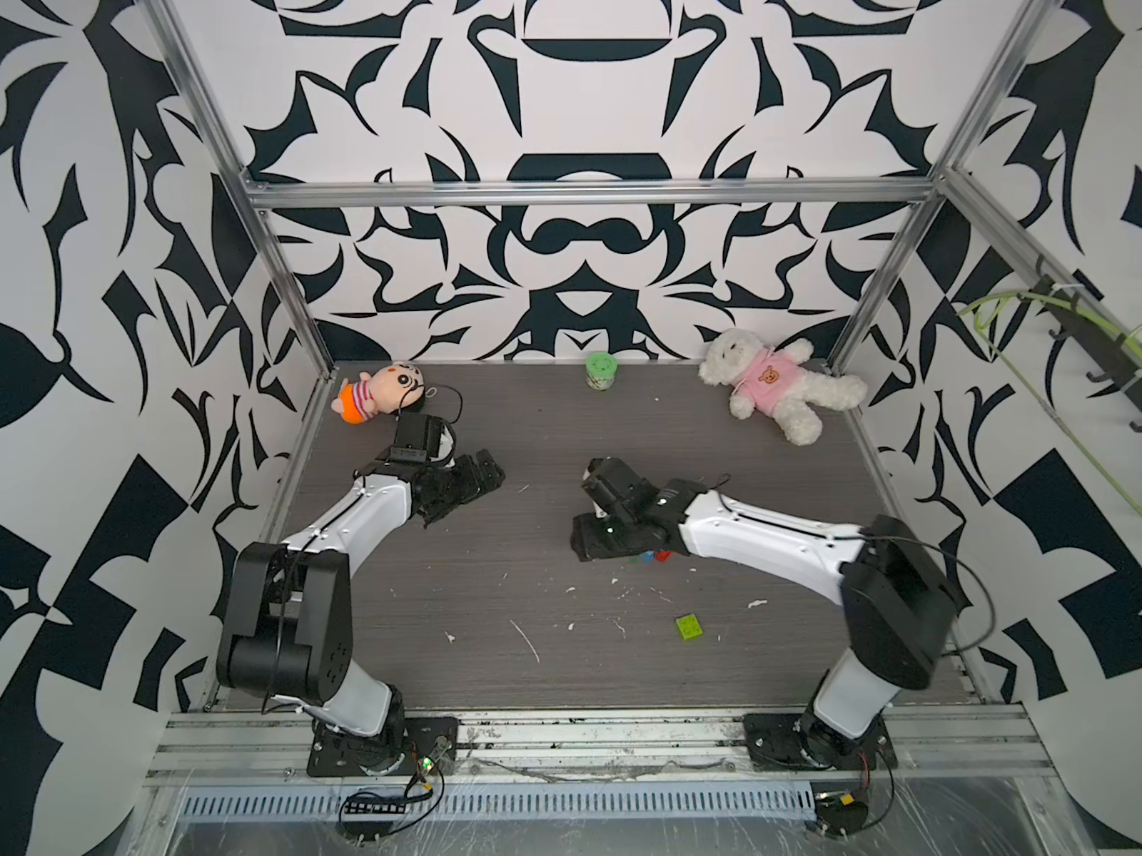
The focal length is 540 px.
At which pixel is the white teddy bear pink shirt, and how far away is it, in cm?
(772, 382), 108.5 cm
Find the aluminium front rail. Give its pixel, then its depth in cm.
(951, 750), 75.1 cm
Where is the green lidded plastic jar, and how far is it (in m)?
(601, 366), 1.155 m
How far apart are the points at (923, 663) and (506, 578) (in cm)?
60.9
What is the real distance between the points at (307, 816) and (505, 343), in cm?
89.3
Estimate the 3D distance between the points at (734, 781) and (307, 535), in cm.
64.7
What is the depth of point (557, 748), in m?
0.767
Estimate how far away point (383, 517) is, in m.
0.597
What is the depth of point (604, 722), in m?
0.785
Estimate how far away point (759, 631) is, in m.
0.865
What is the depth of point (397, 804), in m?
0.734
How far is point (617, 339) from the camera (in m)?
1.219
